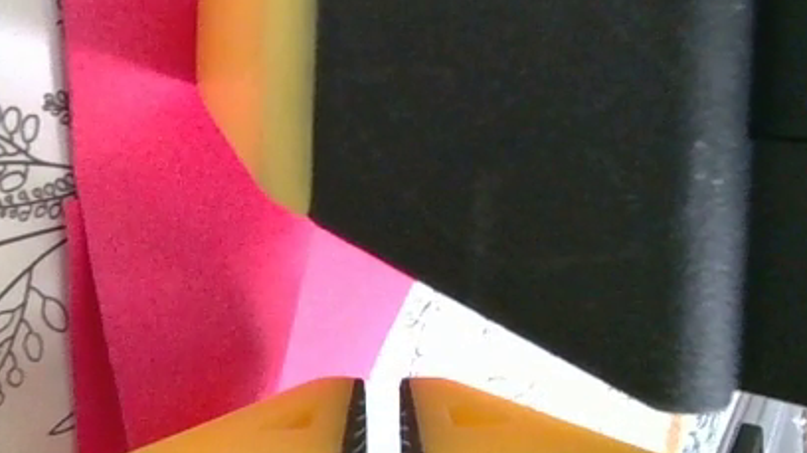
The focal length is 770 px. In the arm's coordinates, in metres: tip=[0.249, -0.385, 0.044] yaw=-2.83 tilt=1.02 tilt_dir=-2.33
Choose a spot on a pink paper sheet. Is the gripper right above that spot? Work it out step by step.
Pink paper sheet: at (224, 303)
Spot straight below the gripper: (232, 369)
Gap right in the image ≈ -0.001 m
Gap up in the image ≈ 0.010 m
Image right, in the arm's axes = (cos(yaw), sin(yaw)) = (cos(-2.83), sin(-2.83)) = (-0.952, -0.307)
Image up, in the arm's axes = (-sin(yaw), cos(yaw)) = (0.307, -0.952)
Move = gap right × image right + gap up × image up = -0.001 × (-0.952, -0.307) + 0.010 × (0.307, -0.952) = (0.004, -0.009) m
Target = tip + move = (0.249, -0.385) + (0.004, -0.009) = (0.253, -0.394) m
Distance to move = √(0.004² + (-0.009)²) = 0.010 m
Lined up (within 0.02 m)? 0.010 < 0.02, so yes
